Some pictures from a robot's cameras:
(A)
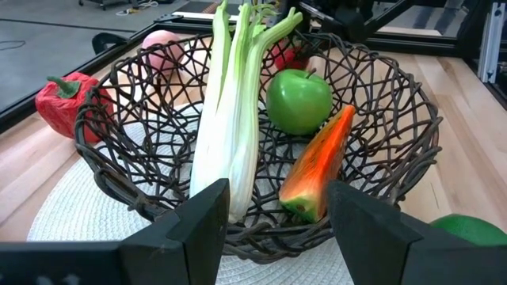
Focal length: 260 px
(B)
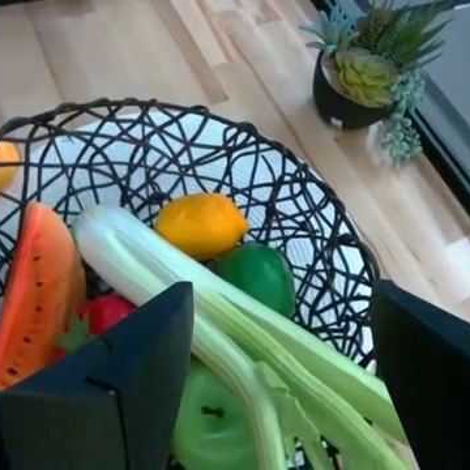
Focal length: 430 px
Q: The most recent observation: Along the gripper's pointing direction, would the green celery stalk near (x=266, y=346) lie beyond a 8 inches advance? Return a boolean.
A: False
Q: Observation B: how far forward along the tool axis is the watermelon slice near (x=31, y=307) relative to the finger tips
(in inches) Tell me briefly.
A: 5.7 inches along the approach axis.
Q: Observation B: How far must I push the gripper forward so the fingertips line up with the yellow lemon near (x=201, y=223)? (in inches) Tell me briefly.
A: The yellow lemon near (x=201, y=223) is 8.7 inches ahead.
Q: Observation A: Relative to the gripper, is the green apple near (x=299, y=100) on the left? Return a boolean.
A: False
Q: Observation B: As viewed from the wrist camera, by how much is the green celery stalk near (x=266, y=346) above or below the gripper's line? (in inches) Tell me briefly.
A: Moving 3.6 inches down aligns it.
